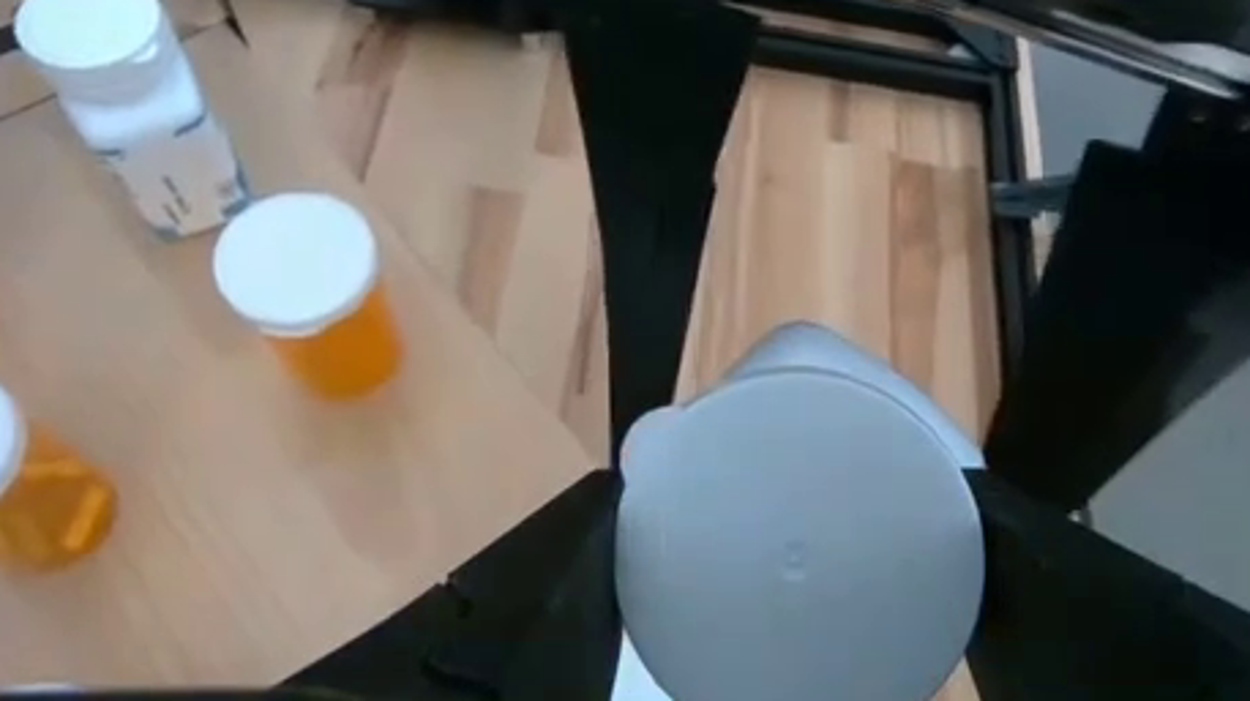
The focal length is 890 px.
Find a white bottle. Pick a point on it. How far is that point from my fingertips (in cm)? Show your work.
Where the fingertips would meet: at (797, 500), depth ≈ 10.9 cm
White bottle: at (96, 36), depth ≈ 26.0 cm
Ahead = object depth - fingertip depth = 26.0 - 10.9 = 15.1 cm
Right of the fingertips ≈ -19.3 cm
Down from the fingertips ≈ -11.2 cm
Distance = √(ahead² + right² + down²) = √(15.1² + (-19.3)² + (-11.2)²) = 26.9 cm
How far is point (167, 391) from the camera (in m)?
0.301
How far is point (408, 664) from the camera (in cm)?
6.1
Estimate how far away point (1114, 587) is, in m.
0.073
